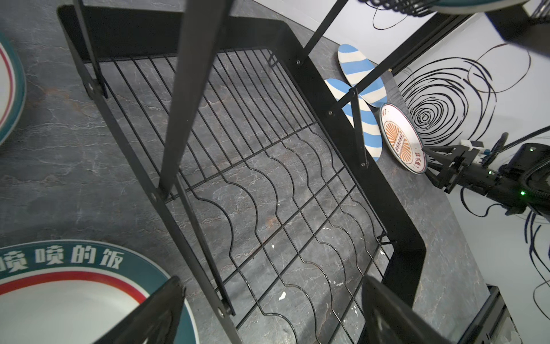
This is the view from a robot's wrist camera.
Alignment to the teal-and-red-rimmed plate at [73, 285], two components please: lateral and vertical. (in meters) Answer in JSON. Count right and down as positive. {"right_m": -0.150, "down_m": 0.047}
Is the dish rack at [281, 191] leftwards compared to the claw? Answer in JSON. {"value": false}
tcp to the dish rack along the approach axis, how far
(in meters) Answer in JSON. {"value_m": 0.166}
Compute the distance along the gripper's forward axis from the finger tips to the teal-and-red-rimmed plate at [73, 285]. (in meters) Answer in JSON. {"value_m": 0.030}
